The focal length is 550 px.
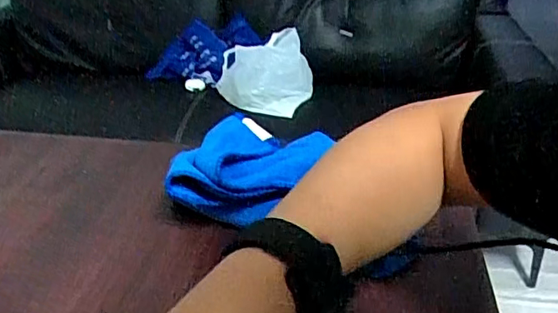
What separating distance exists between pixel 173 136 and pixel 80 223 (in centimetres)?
157.2

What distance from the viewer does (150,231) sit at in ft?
1.639

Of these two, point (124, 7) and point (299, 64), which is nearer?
point (299, 64)

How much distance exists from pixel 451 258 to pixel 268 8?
195.5 centimetres

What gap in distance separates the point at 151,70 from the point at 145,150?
1550 millimetres

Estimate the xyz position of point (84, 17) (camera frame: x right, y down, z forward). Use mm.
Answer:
(-736, -525, 2091)

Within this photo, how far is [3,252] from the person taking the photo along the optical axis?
1.605 ft

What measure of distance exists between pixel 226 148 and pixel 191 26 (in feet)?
5.443

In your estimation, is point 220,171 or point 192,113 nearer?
point 220,171

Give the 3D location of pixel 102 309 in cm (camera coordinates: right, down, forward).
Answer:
(-13.0, 11.3, 40.7)

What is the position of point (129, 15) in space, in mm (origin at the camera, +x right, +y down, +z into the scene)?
(-571, -539, 2109)

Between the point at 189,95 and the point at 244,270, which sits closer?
the point at 244,270

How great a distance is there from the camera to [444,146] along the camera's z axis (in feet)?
1.104

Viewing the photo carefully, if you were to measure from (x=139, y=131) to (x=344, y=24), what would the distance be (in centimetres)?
99.2

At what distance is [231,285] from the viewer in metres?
0.248

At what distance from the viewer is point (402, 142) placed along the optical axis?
334mm

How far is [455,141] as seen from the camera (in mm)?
335

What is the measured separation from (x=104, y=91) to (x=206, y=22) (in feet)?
1.764

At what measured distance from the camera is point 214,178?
0.469m

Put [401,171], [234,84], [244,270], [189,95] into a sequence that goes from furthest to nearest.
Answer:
[189,95] > [234,84] > [401,171] > [244,270]

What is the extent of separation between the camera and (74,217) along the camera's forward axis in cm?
53.9

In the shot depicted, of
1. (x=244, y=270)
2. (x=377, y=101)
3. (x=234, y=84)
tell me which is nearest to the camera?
(x=244, y=270)

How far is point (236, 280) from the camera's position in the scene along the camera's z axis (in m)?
0.250
